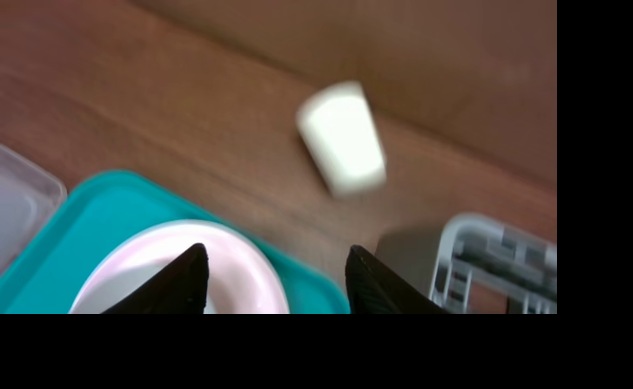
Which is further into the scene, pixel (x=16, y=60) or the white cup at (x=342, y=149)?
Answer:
pixel (x=16, y=60)
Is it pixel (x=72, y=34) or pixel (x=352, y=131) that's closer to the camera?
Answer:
pixel (x=352, y=131)
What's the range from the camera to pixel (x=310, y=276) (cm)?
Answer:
around 26.3 centimeters
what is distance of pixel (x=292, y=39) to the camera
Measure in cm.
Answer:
around 31.6 centimeters
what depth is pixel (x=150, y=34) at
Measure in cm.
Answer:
around 38.2 centimeters
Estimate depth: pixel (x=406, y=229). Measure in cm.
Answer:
around 28.7 centimeters
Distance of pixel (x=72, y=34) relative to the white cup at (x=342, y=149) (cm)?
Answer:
around 38.8 centimeters
